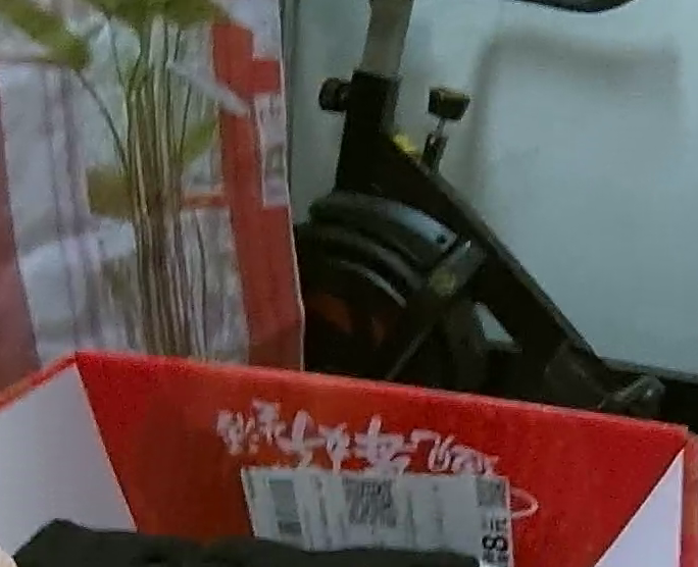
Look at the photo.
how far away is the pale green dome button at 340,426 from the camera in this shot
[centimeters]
This photo doesn't show any pale green dome button.
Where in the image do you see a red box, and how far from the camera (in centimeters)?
407,435, 31.1 cm
